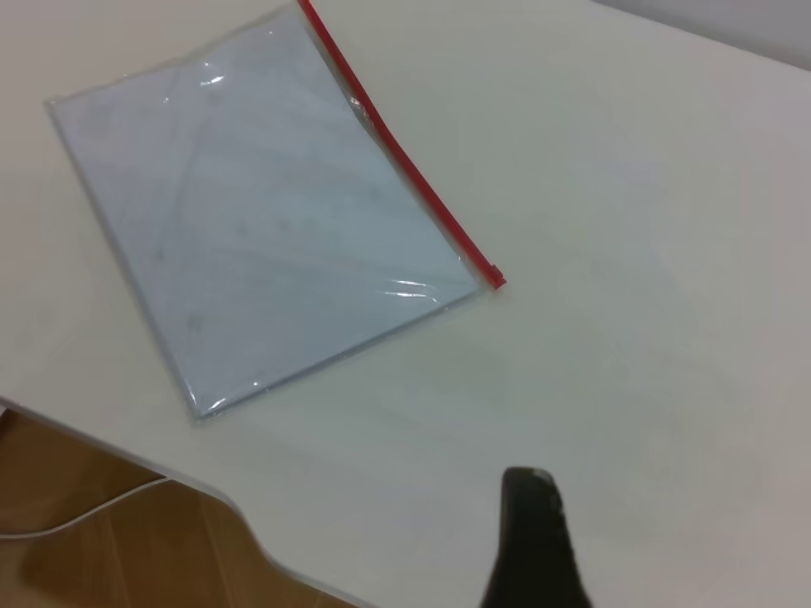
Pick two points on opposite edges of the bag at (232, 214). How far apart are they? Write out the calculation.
Real size ≈ 23.2 cm
Edges: (122, 266), (394, 138)
Size in pixels = √((394 - 122)² + (266 - 138)²) = 301 px
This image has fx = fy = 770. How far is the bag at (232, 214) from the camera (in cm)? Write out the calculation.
Depth = focal length × real size / size in pixels = 770 × 23.2 / 301 = 59.3 cm
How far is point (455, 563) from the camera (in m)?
0.456
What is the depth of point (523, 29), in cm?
70.5
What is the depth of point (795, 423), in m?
0.518
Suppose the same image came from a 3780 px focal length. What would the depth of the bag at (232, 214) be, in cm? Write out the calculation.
Depth = focal length × real size / size in pixels = 3780 × 23.2 / 301 = 291.3 cm
